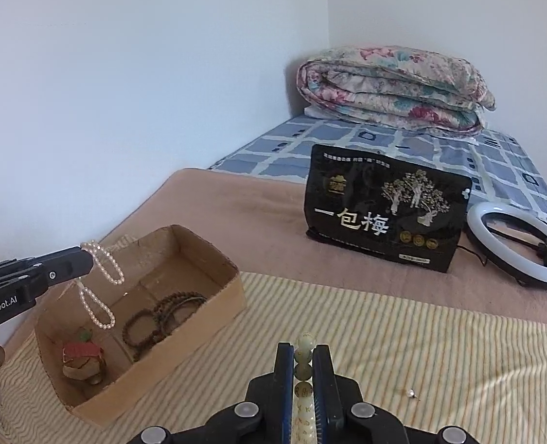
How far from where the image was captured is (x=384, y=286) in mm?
383

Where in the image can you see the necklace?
(118,278)

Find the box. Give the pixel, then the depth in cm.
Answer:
[217,271], 39.1 cm

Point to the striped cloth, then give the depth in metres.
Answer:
[465,363], 0.264 metres

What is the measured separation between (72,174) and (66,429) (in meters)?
0.432

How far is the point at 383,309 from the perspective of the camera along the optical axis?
1.138ft

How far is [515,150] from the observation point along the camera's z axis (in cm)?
94.3

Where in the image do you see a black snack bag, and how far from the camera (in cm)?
(385,213), 40.9 cm

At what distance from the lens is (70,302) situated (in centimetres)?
33.7

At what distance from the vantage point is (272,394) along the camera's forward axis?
76mm

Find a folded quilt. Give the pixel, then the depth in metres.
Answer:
(397,89), 0.962 metres

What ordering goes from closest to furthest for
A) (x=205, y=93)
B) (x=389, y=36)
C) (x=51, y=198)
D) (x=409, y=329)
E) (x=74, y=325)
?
(x=409, y=329) → (x=74, y=325) → (x=51, y=198) → (x=205, y=93) → (x=389, y=36)

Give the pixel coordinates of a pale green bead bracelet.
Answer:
[305, 373]

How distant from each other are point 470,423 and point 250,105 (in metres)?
0.992

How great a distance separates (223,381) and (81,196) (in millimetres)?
449

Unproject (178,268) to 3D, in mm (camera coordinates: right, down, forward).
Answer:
(-143, 67, 432)

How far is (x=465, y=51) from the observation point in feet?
3.508

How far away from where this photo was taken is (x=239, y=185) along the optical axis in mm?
654

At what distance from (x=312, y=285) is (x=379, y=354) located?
0.433 ft

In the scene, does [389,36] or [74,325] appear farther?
[389,36]

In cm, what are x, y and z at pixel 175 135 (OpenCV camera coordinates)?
(-24.2, -22.1, 69.7)

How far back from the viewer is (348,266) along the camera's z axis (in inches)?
16.63

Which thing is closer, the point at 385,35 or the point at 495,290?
the point at 495,290
